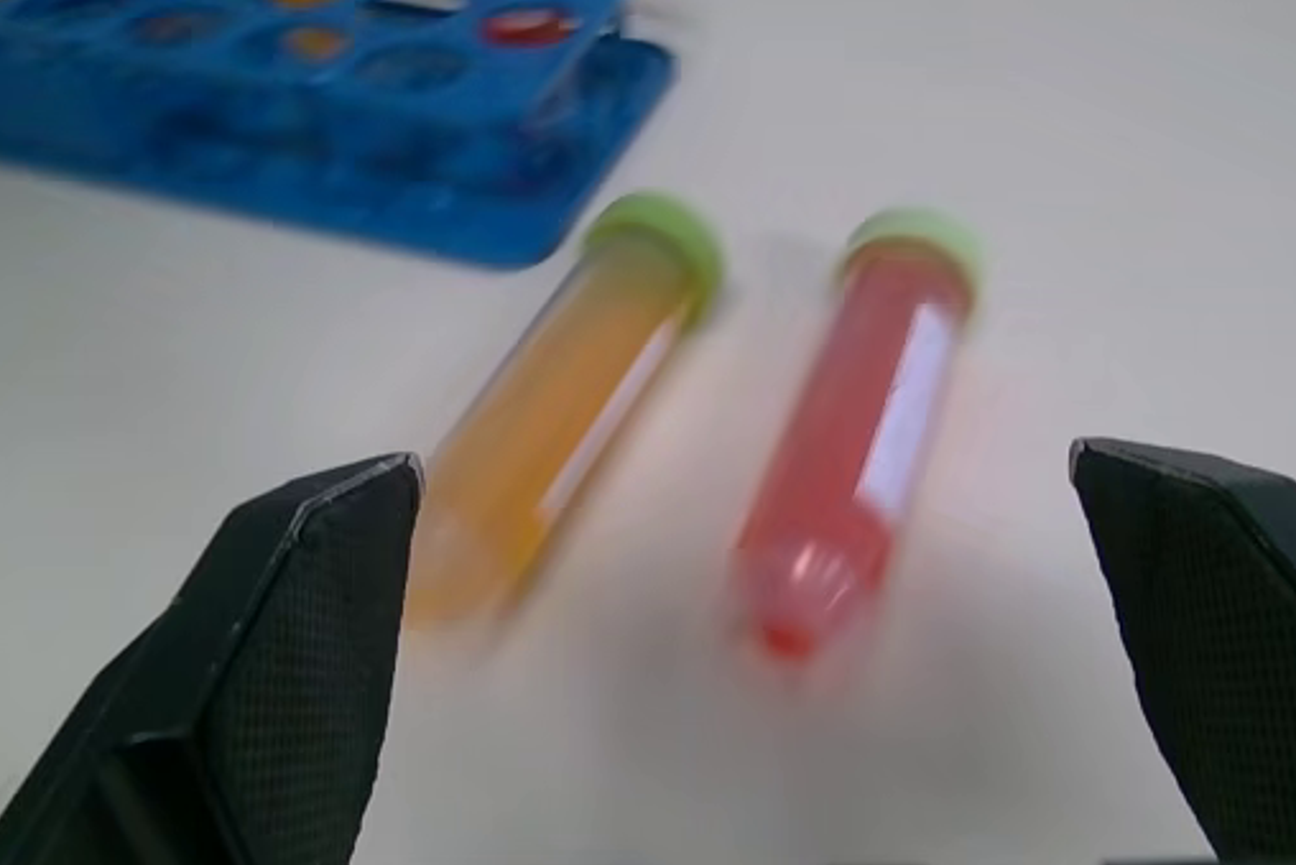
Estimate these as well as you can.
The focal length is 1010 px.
1. Give your best guess for how wide the red tube is.
A: 2.7 centimeters B: 1.6 centimeters C: 1.0 centimeters
A
2. Where along the depth axis is the red tube, counting from the camera?
A: 5.1 centimeters B: 37.6 centimeters C: 9.9 centimeters D: 19.3 centimeters
D
